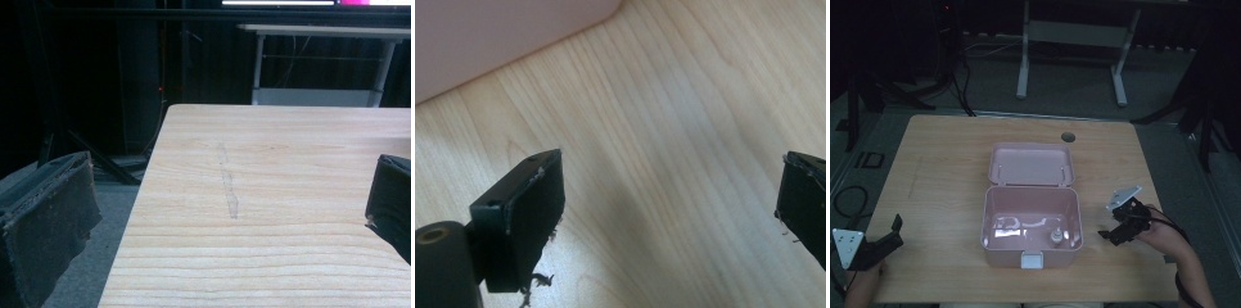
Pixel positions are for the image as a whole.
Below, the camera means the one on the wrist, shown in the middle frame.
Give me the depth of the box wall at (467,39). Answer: 0.128 m
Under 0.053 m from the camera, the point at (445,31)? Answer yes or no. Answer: No
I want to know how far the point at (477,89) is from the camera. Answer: 0.150 m
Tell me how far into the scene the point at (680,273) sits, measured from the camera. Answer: 0.138 m
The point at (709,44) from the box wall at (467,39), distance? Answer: 0.125 m
